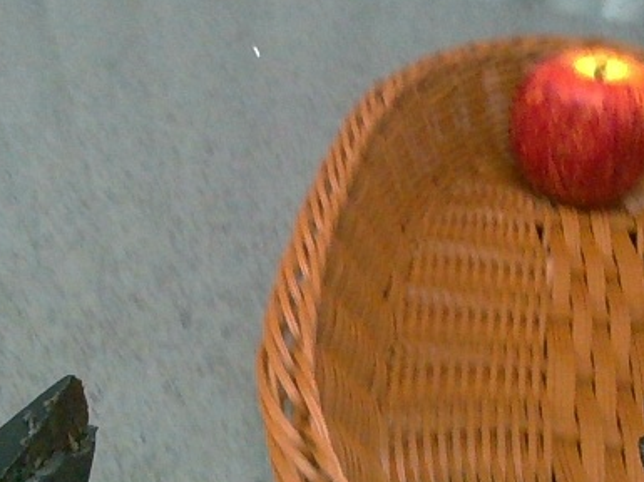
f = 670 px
The distance from the camera to the basket @ (467,337) is 274 mm.
From the viewpoint of this photo, the apple @ (589,106) is 294 mm away.
In this image, the basket @ (467,337) sits on the gripper's right.
